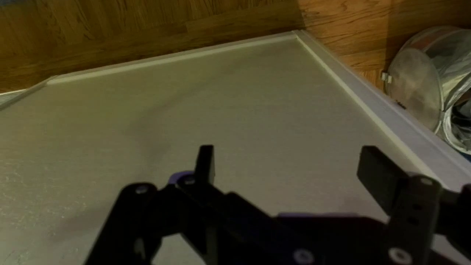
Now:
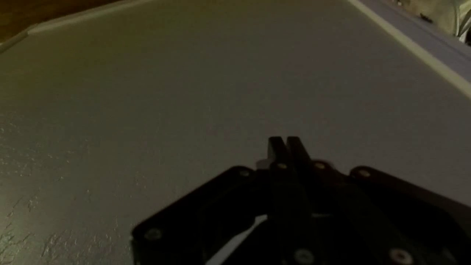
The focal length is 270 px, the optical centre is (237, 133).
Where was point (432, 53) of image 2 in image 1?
[401, 137]
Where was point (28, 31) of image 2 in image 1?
[48, 82]
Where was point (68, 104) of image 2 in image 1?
[72, 158]
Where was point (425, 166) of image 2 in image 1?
hidden
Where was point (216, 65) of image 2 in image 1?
[212, 131]
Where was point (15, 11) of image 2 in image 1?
[39, 64]
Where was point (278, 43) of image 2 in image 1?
[269, 114]
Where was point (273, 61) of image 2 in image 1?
[263, 131]
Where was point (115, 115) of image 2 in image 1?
[113, 172]
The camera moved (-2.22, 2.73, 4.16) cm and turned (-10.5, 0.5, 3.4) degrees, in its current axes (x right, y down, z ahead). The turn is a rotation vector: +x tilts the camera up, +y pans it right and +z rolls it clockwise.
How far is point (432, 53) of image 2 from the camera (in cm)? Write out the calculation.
Match in image 1: (401, 137)
Lens distortion: small
With the camera's turn undone = (401, 137) rotated by (10.5, -0.5, -3.4) degrees = (399, 77)
Shift in x = 399 - 432 = -33 px
Pixels from centre = 399 - 237 = 162 px
Depth = (focal length · move right - pixels from centre · move ahead) / shift = (270 · (-2.22) - 162 · 4.16) / (-33) = (-599.4 - 673.92) / (-33) = -1273.32 / (-33) = 38.6 cm
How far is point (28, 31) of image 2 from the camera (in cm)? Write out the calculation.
Match in image 1: (48, 82)
Lens distortion: small
With the camera's turn undone = (48, 82) rotated by (10.5, -0.5, -3.4) degrees = (31, 40)
Shift in y = 40 - 31 = 9 px, too small to triangulate
Depth ≈ 130.6 cm
